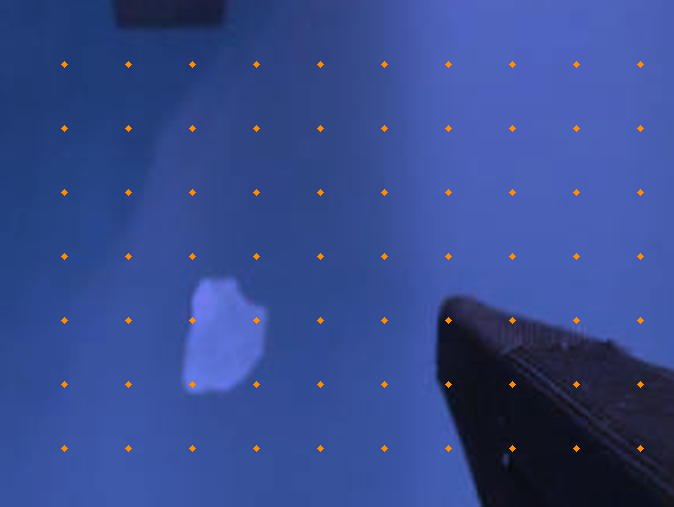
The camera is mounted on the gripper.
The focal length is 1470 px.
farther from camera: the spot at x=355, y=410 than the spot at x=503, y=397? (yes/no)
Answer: Yes.
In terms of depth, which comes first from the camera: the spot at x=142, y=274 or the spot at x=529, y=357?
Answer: The spot at x=529, y=357.
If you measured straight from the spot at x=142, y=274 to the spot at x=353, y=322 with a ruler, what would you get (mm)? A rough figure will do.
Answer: ~34 mm.
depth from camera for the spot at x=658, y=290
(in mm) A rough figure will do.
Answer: ~240 mm.
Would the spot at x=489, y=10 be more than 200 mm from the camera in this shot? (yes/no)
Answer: Yes.
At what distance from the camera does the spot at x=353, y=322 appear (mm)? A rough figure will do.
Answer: ~232 mm.
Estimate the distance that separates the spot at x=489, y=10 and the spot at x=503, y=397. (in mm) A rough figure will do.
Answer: ~118 mm.
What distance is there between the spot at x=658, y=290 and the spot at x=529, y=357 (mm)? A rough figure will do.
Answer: ~107 mm.
